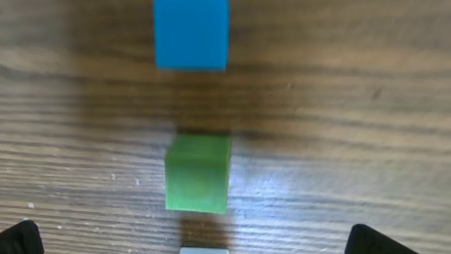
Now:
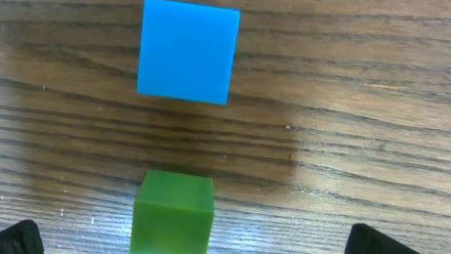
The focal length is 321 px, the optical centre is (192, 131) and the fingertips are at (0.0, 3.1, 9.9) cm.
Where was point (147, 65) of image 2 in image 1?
[163, 48]
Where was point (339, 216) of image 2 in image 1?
[346, 161]
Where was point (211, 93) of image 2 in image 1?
[211, 60]
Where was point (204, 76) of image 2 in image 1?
[205, 47]
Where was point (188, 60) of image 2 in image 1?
[192, 36]
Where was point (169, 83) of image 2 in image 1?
[180, 57]
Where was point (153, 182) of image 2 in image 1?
[180, 144]
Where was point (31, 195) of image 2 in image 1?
[89, 165]
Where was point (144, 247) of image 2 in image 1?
[177, 191]
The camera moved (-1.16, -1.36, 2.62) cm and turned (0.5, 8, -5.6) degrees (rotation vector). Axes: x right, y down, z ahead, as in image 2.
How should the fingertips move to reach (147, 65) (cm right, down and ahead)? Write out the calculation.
In image 1: (163, 48)
Lens distortion: small
With the camera's turn undone = (163, 48) rotated by (-0.5, -8, 5.6) degrees = (125, 45)
Disparity in x = 125 - 147 = -22 px
Pixels from centre = 125 - 192 = -67 px
Depth = (focal length * move right - pixels from centre * move ahead) / disparity = (321 * (-1.16) - (-67) * 2.62) / (-22) = (-372.36 - (-175.54)) / (-22) = -196.82 / (-22) = 8.9 cm
Right of the camera = (x - centre x) * depth / focal length = (147 - 192) * 8.9 / 321 = -1.2 cm
Down from the camera = (y - centre y) * depth / focal length = (65 - 131) * 8.9 / 321 = -1.8 cm
Offset = (right, down, depth) - fingertips = (-1.2, -1.8, 8.9) - (0.0, 3.1, 9.9) = (-1.2, -4.9, -1.0) cm
Between the fingers? no
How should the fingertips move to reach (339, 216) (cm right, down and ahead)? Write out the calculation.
In image 1: (346, 161)
Lens distortion: small
With the camera's turn undone = (346, 161) rotated by (-0.5, -8, 5.6) degrees = (291, 174)
Disparity in x = 291 - 339 = -48 px
Pixels from centre = 291 - 192 = 99 px
Depth = (focal length * move right - pixels from centre * move ahead) / disparity = (321 * (-1.16) - 99 * 2.62) / (-48) = (-372.36 - 259.38) / (-48) = -631.74 / (-48) = 13.2 cm
Right of the camera = (x - centre x) * depth / focal length = (339 - 192) * 13.2 / 321 = 6.0 cm
Down from the camera = (y - centre y) * depth / focal length = (216 - 131) * 13.2 / 321 = 3.5 cm
Offset = (right, down, depth) - fingertips = (6.0, 3.5, 13.2) - (0.0, 3.1, 9.9) = (6.0, 0.4, 3.3) cm
Between the fingers? no
